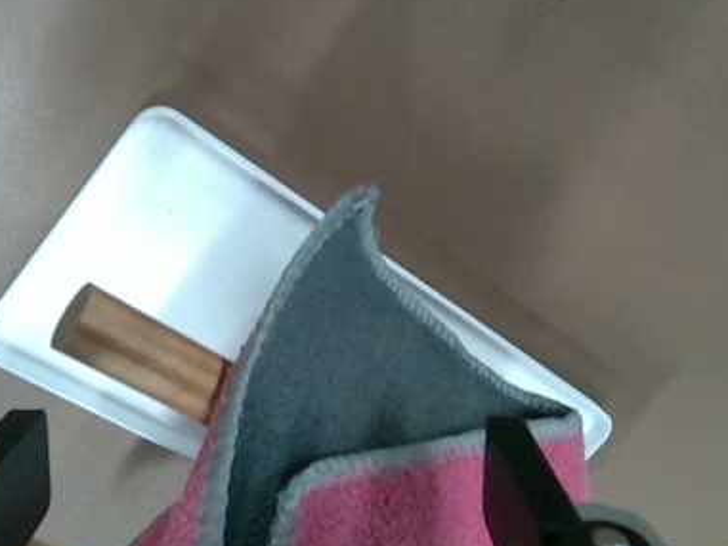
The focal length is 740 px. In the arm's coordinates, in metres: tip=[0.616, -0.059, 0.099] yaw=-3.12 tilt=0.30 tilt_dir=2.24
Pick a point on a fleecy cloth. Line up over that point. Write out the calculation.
Fleecy cloth: at (354, 407)
Spot straight below the gripper: (269, 457)
Error right in the image ≈ 0.021 m
Error up in the image ≈ 0.006 m
Image right, in the arm's axes = (cos(yaw), sin(yaw)) = (cos(-3.12), sin(-3.12)) = (-1.000, -0.022)
Image up, in the arm's axes = (-sin(yaw), cos(yaw)) = (0.022, -1.000)
Move = error right × image right + error up × image up = 0.021 × (-1.000, -0.022) + 0.006 × (0.022, -1.000) = (-0.021, -0.006) m
New position = tip + move = (0.616, -0.059) + (-0.021, -0.006) = (0.595, -0.065) m
Distance to move = √((-0.021)² + (-0.006)²) = 0.022 m
Lined up before moving (within 0.02 m)? 0.022 ≥ 0.02, so no
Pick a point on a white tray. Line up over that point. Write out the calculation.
White tray: at (176, 226)
Spot straight below the gripper: (269, 457)
Error right in the image ≈ -0.018 m
Error up in the image ≈ 0.016 m
Image right, in the arm's axes = (cos(yaw), sin(yaw)) = (cos(-3.12), sin(-3.12)) = (-1.000, -0.022)
Image up, in the arm's axes = (-sin(yaw), cos(yaw)) = (0.022, -1.000)
Move = error right × image right + error up × image up = -0.018 × (-1.000, -0.022) + 0.016 × (0.022, -1.000) = (0.018, -0.016) m
New position = tip + move = (0.616, -0.059) + (0.018, -0.016) = (0.634, -0.075) m
Distance to move = √(0.018² + (-0.016)²) = 0.024 m
Lined up before moving (within 0.02 m)? 0.024 ≥ 0.02, so no
